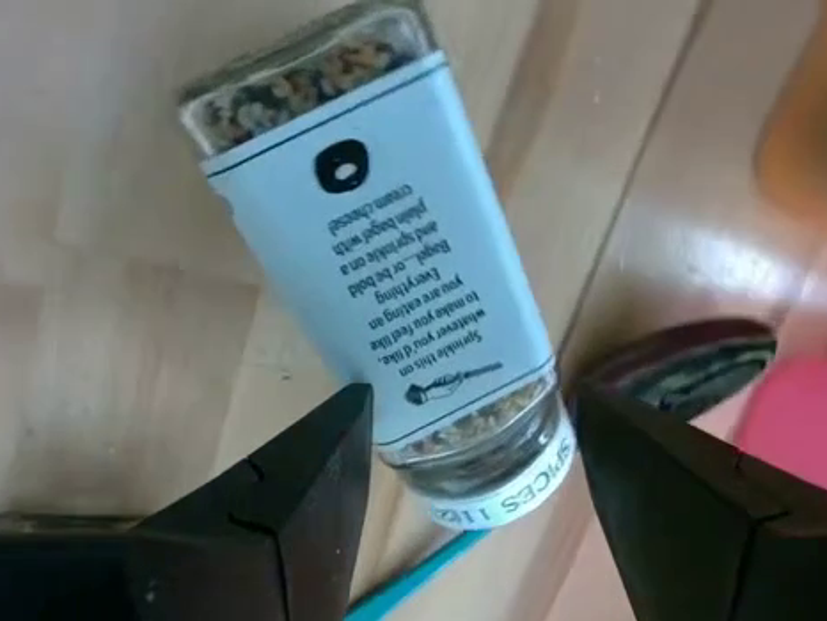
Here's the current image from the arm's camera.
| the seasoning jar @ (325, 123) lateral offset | Left by 0.027m |
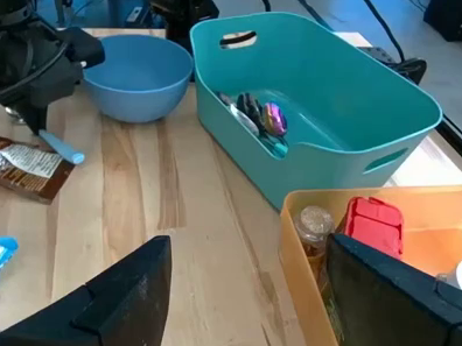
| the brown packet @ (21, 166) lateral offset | Left by 0.229m |
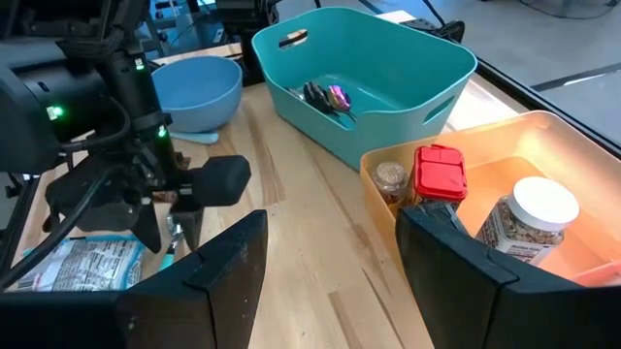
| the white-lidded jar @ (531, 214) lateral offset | Right by 0.158m |
